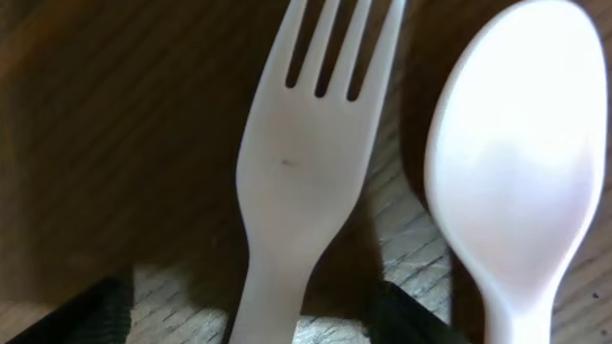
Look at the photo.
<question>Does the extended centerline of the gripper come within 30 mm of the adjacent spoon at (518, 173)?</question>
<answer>No.</answer>
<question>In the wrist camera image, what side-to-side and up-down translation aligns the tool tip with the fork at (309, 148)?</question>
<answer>Right by 13 mm, up by 36 mm.</answer>
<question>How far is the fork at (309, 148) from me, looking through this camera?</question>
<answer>Approximately 89 mm.</answer>
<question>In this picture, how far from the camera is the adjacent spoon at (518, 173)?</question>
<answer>Approximately 81 mm.</answer>
